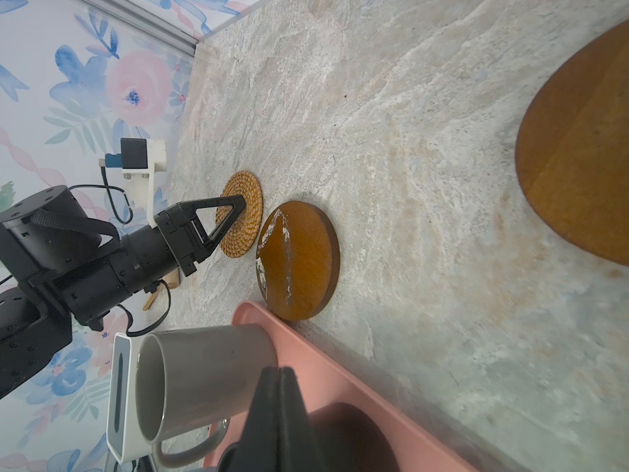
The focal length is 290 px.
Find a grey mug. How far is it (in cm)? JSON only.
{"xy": [198, 368], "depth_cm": 24.3}
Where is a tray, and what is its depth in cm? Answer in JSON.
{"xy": [330, 384], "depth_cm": 24.2}
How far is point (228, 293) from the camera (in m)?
0.392
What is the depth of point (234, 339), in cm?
28.4
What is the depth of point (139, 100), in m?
0.629
